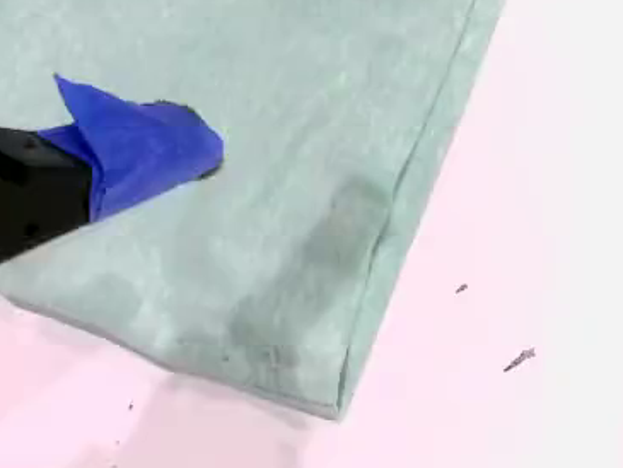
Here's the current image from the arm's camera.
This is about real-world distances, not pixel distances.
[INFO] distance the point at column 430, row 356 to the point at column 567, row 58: 0.073 meters.
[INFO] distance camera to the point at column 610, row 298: 0.141 meters.
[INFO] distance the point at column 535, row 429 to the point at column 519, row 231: 0.040 meters.
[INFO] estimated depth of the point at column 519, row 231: 0.149 meters.
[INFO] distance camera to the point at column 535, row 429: 0.141 meters.
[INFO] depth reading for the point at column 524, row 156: 0.151 meters.
